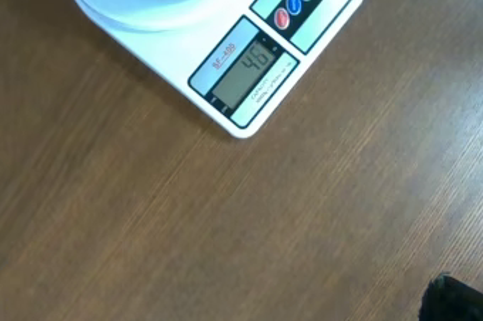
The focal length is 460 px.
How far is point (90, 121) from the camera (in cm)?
35.9
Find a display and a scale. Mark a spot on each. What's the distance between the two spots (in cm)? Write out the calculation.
Display: pixel (256, 61), depth ≈ 34.3 cm
Scale: pixel (230, 41), depth ≈ 34.2 cm
Gap across the image ≈ 2.4 cm
Depth gap = 34.3 - 34.2 = 0.1 cm
Total distance = √(gap across the image² + depth gap²) = √(2.4² + 0.1²) = 2.4 cm
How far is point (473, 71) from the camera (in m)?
0.35
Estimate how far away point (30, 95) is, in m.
0.36
